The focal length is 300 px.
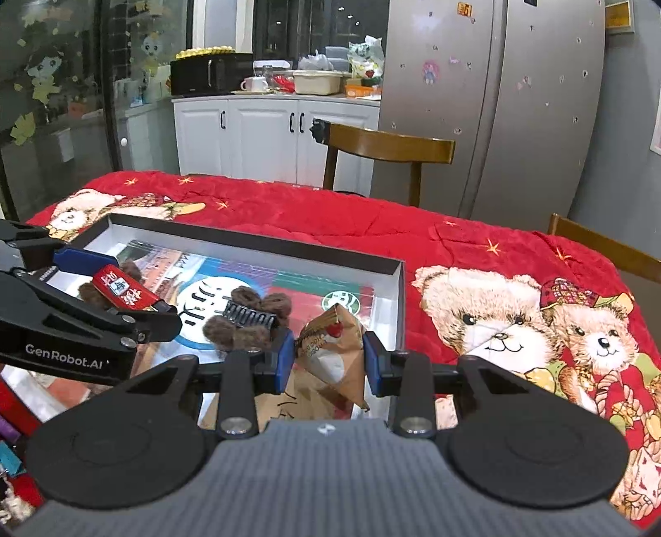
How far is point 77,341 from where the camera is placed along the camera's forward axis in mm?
85

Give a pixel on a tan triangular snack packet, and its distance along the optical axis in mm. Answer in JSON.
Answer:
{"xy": [334, 351], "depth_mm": 135}

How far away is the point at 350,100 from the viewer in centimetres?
141.3

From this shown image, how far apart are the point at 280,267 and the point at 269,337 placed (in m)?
0.10

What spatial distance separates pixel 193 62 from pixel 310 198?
5.686 ft

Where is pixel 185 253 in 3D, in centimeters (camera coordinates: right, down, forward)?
(-14.0, -0.9, 28.3)

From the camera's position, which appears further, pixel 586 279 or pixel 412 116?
pixel 412 116

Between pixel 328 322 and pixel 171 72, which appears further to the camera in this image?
pixel 171 72

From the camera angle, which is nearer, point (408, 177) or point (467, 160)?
point (467, 160)

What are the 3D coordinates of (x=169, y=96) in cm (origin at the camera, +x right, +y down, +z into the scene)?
(-112.3, -118.1, 175.0)

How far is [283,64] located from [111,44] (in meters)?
1.12

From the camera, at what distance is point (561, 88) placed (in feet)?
2.59

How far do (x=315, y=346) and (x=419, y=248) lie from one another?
22.8 centimetres

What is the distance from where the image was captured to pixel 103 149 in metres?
1.39

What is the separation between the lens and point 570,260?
32.2 cm

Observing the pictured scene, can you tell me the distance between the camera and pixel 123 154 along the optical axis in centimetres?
152.9

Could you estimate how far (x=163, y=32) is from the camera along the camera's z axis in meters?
1.42

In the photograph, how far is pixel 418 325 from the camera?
0.23m
